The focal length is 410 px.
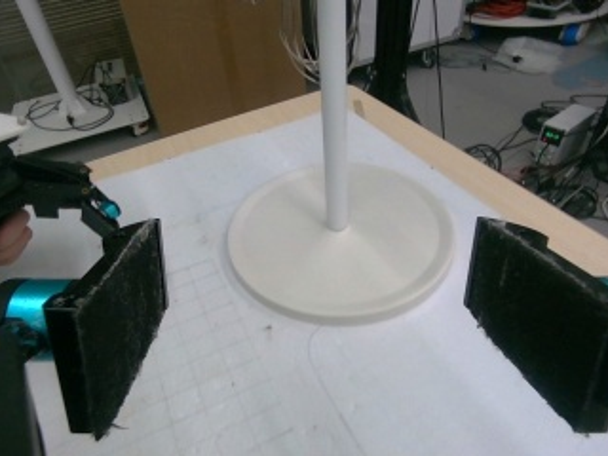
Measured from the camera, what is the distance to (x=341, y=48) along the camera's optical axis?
11.09 inches

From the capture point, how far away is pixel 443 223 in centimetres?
38.2

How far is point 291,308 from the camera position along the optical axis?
1.062ft

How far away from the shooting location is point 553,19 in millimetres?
2317

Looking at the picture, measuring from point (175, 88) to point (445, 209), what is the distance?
1633 millimetres

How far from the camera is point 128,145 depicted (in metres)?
1.817

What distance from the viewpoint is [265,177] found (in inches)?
18.86

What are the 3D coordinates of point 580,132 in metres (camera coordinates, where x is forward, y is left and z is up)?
(1.490, -0.951, 0.332)

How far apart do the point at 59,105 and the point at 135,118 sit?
18.64 inches

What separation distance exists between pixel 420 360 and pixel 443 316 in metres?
0.043

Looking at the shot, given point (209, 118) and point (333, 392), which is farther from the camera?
point (209, 118)

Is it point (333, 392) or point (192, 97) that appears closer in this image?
point (333, 392)

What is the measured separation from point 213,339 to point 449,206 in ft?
0.846

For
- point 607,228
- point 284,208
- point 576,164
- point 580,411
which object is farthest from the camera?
point 576,164

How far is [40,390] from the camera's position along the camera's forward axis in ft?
0.960

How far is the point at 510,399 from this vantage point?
272 millimetres

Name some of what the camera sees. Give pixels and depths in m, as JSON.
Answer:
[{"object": "white stand", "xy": [341, 236], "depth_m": 0.381}]

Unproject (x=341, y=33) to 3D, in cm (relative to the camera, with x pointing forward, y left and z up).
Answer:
(27.5, -2.4, 12.9)
